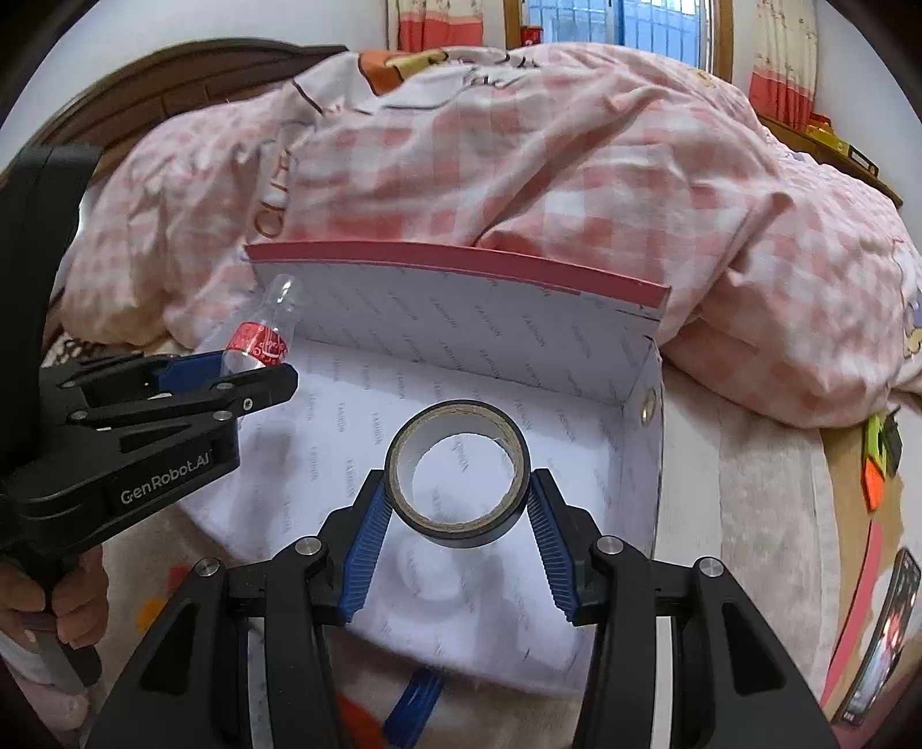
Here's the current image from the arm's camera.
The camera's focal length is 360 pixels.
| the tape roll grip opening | 0.046 meters |
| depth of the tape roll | 0.123 meters |
